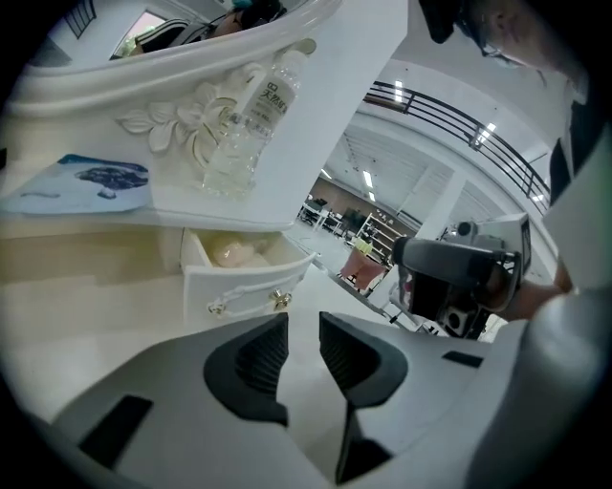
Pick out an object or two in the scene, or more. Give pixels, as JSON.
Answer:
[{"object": "open drawer", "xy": [245, 276]}]

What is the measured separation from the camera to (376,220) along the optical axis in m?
4.311

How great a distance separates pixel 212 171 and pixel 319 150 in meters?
0.382

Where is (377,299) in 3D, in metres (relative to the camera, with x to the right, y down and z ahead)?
(1.128, 0.858, 2.012)

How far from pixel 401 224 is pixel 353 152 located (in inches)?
105.48

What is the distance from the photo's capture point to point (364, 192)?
4220mm

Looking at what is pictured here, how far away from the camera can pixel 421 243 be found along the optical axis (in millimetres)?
92

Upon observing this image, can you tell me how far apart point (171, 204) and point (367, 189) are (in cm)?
478.0

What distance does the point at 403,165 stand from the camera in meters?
2.437

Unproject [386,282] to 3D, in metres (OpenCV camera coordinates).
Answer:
(1.218, 0.566, 1.926)

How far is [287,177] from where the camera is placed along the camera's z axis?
38.8 centimetres

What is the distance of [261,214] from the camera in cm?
19.8

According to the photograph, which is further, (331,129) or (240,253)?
(331,129)

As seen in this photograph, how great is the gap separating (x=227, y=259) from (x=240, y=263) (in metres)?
0.023

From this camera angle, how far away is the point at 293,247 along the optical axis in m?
0.220

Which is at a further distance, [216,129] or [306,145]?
[306,145]

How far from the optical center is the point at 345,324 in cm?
7.6

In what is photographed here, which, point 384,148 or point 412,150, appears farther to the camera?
point 384,148
